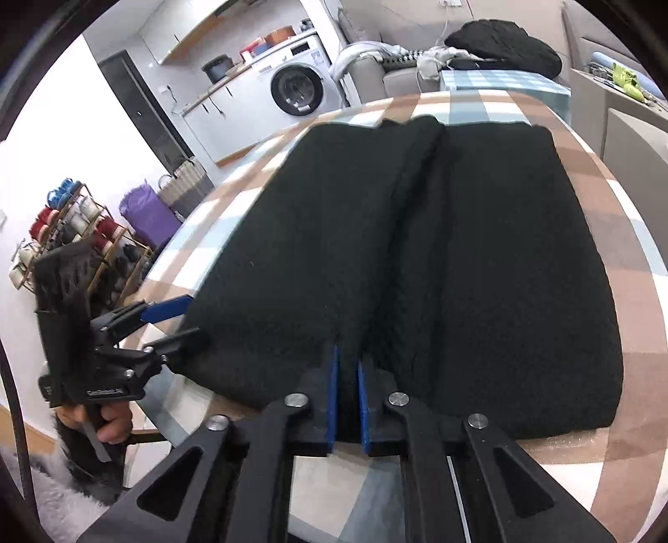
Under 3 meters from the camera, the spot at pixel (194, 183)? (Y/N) Y
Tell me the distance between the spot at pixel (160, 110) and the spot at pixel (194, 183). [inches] Around 96 inches
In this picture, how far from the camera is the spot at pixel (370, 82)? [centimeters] Around 157 centimeters
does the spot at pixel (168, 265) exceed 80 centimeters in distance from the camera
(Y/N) N
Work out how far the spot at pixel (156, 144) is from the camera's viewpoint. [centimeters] Around 270 centimeters
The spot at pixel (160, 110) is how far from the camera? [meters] Around 2.24 meters
